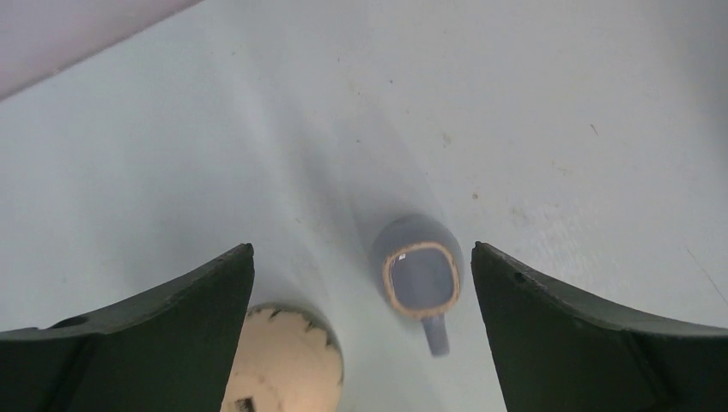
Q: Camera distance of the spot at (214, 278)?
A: Approximately 10.8 centimetres
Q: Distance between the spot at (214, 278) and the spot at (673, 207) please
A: Approximately 32.6 centimetres
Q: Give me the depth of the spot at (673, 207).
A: Approximately 27.8 centimetres
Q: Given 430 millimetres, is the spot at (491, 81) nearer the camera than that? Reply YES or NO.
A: YES
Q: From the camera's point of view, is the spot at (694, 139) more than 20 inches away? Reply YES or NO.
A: NO
